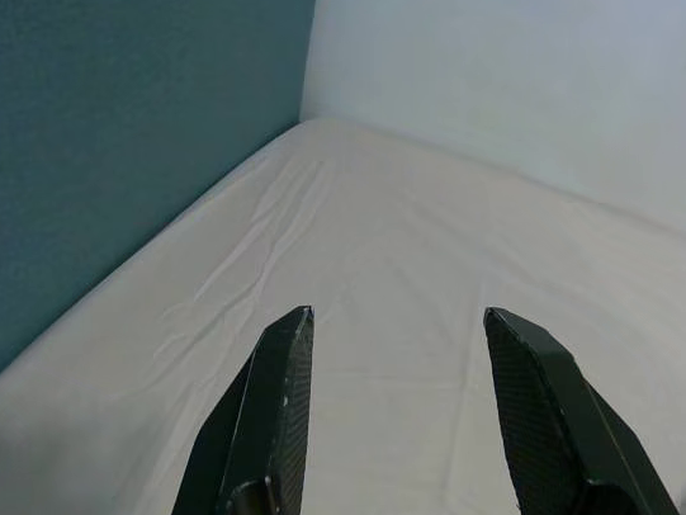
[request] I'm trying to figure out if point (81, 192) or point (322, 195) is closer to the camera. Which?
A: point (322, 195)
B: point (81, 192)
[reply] B
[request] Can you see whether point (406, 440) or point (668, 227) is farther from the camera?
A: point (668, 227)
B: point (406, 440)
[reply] A
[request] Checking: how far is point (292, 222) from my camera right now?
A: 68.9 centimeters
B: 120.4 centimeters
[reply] A
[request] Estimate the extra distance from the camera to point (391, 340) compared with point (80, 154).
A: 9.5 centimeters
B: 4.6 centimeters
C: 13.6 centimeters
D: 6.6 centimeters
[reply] A
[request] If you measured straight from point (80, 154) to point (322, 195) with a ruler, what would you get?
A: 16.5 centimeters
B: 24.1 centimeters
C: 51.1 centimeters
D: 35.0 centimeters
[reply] D
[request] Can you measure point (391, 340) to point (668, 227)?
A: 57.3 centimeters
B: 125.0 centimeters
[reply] A
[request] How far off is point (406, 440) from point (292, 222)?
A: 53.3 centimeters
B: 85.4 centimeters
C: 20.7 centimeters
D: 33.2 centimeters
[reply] D
